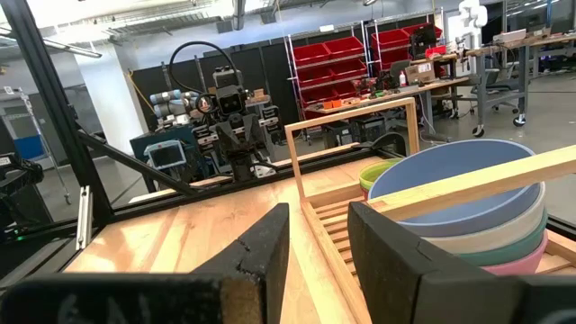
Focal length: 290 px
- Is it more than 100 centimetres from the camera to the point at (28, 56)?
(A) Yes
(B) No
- (B) No
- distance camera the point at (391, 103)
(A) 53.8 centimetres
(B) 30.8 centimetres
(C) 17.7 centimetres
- (A) 53.8 centimetres
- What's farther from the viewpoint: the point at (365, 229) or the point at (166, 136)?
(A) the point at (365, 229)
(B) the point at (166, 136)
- (B) the point at (166, 136)
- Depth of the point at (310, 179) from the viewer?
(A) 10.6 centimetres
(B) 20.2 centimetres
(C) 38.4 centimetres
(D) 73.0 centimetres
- (D) 73.0 centimetres
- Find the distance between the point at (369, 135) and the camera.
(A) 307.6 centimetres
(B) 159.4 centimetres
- (A) 307.6 centimetres
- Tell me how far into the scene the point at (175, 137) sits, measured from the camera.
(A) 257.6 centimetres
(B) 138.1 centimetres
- (A) 257.6 centimetres
